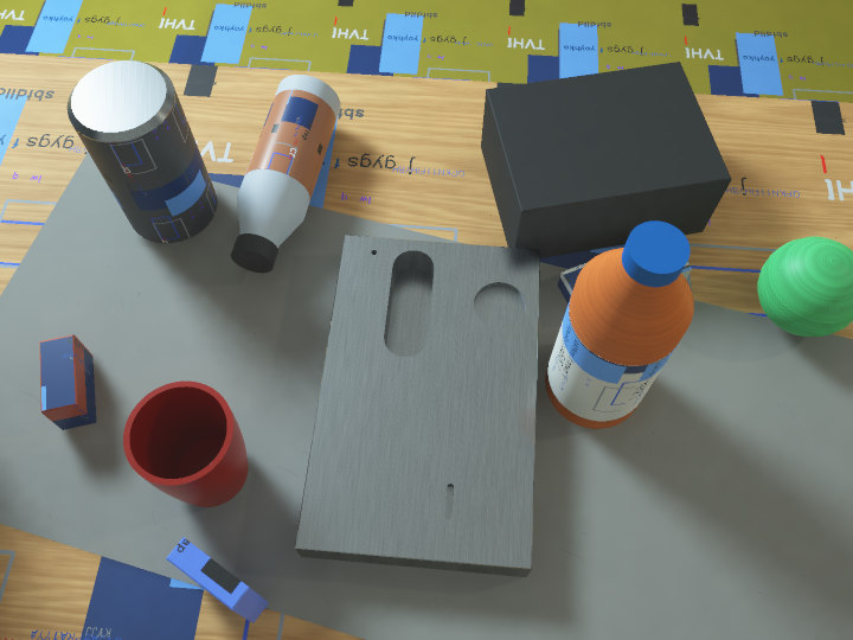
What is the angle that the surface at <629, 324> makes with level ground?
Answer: roughly 61°
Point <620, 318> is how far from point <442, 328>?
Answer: roughly 0.15m
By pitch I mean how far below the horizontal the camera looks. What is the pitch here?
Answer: roughly 63°
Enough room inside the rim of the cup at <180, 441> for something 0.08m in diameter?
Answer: no
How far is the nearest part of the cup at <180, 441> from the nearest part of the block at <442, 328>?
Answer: roughly 0.04m
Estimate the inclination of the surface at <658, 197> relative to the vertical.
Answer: roughly 0°
